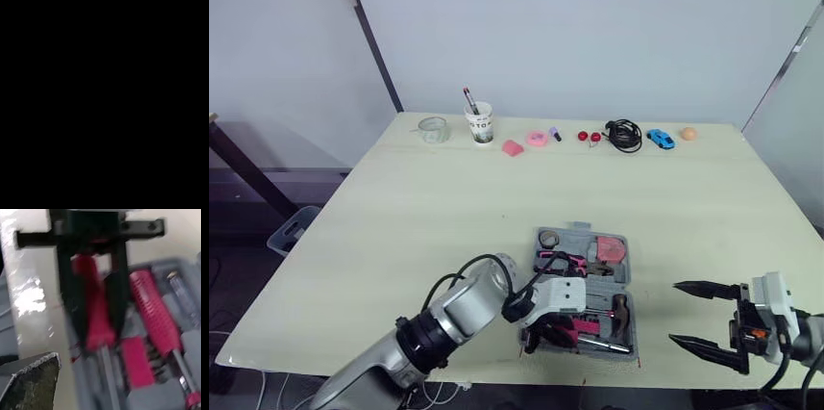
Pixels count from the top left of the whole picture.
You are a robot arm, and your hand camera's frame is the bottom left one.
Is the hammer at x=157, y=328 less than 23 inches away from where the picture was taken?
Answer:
yep
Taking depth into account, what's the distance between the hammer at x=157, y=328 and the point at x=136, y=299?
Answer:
1.5 inches
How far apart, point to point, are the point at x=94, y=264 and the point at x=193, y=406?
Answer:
5.5 inches
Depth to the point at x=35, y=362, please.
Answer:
3.4 inches
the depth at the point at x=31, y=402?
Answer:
3.2 inches
